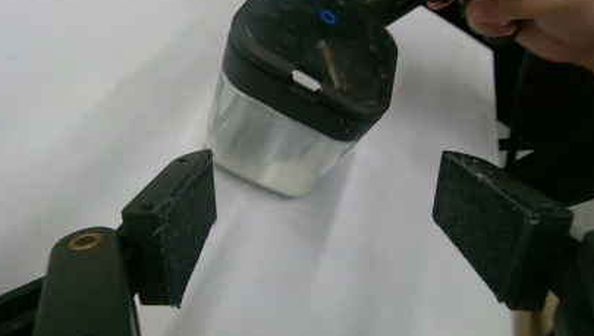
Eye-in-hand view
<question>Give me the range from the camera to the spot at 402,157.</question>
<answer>about 25.4 centimetres</answer>
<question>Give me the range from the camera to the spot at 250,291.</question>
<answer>about 16.3 centimetres</answer>
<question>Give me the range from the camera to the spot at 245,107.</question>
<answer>about 13.6 centimetres</answer>
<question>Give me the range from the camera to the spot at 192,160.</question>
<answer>about 9.4 centimetres</answer>
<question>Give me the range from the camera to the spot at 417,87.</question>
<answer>about 30.7 centimetres</answer>
